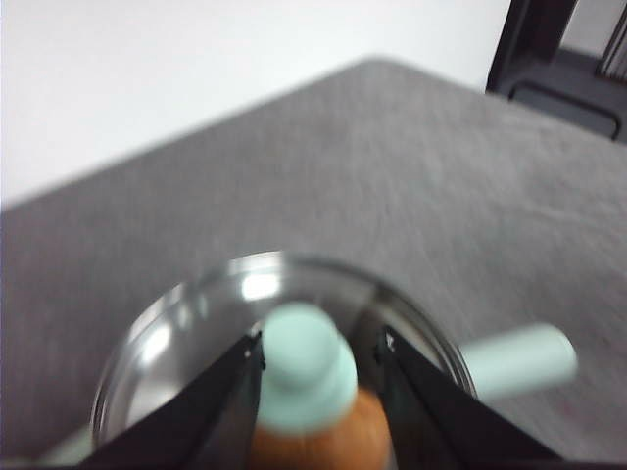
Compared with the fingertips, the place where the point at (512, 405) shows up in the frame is lower.
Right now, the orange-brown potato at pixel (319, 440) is 7.2 centimetres from the gripper tips.
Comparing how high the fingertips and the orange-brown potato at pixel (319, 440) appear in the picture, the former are higher.
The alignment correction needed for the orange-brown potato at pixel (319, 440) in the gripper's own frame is 0.1 centimetres left and 6.5 centimetres down.
